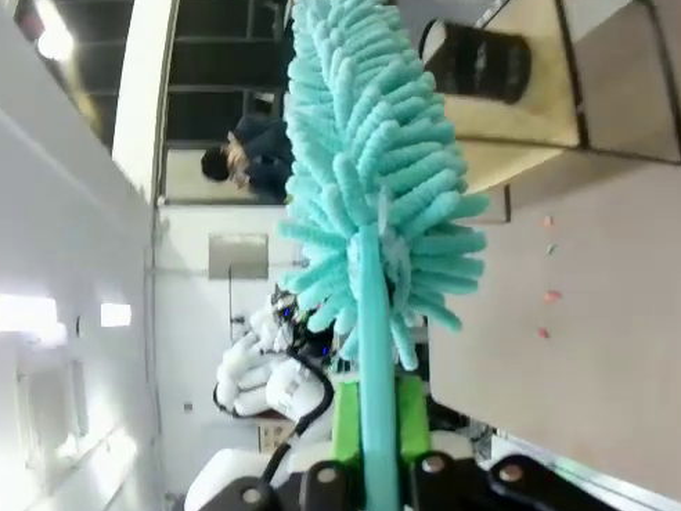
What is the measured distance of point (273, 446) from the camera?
3116mm

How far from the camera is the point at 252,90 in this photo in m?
6.27

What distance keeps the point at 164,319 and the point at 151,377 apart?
0.76 metres

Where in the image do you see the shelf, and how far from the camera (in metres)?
[547,83], 0.439 metres

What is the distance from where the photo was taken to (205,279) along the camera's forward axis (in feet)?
20.25

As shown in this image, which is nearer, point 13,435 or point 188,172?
point 13,435

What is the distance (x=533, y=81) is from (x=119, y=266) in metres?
4.91

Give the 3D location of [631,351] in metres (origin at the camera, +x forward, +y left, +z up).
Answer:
(0.525, -0.353, -0.117)

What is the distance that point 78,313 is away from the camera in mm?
3415

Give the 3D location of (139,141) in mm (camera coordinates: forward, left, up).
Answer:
(5824, 2549, 1424)

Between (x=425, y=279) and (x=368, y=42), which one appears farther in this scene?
(x=368, y=42)

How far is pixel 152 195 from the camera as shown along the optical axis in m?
5.95

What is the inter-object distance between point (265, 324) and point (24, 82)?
1957mm

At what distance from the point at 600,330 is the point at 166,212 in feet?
20.14

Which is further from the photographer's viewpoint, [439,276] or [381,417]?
[439,276]

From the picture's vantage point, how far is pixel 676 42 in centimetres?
42.5

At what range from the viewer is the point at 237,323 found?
620.6 centimetres

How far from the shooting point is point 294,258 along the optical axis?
249.32 inches
